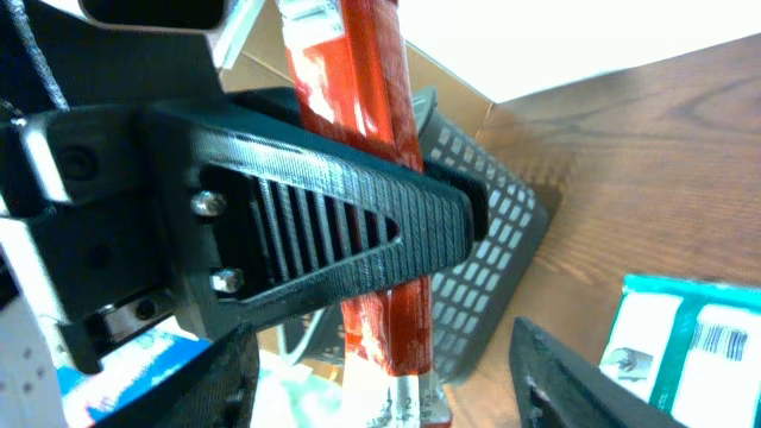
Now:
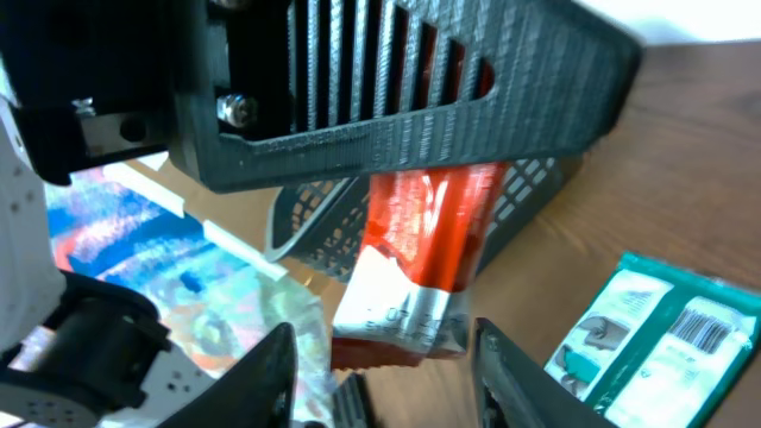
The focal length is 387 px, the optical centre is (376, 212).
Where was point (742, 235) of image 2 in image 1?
[727, 233]
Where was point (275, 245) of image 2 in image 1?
[288, 350]
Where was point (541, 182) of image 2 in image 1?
[529, 224]
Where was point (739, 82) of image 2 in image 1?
[673, 93]
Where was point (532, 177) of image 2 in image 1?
[518, 222]
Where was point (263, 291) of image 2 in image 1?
[291, 397]
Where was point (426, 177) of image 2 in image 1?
moved
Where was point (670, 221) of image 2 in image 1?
[658, 234]
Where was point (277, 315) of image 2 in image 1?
[309, 419]
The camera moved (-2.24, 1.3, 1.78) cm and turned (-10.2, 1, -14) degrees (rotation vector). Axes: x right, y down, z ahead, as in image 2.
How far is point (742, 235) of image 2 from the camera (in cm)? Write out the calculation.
Match in image 1: (727, 233)
Lens distortion: small
With the camera's turn undone = (727, 233) rotated by (10.2, -1, 14) degrees = (704, 246)
Disparity in x = 704 - 742 = -38 px
Pixels from centre = 704 - 376 = 328 px
Depth = (focal length * move right - pixels from centre * move ahead) / disparity = (387 * (-2.24) - 328 * 1.78) / (-38) = (-866.88 - 583.84) / (-38) = -1450.72 / (-38) = 38.2 cm
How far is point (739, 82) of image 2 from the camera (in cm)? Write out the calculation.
Match in image 1: (673, 93)
Lens distortion: small
With the camera's turn undone = (673, 93) rotated by (10.2, -1, 14) degrees = (708, 96)
Disparity in x = 708 - 739 = -31 px
Pixels from centre = 708 - 376 = 332 px
Depth = (focal length * move right - pixels from centre * move ahead) / disparity = (387 * (-2.24) - 332 * 1.78) / (-31) = (-866.88 - 590.96) / (-31) = -1457.84 / (-31) = 47.0 cm
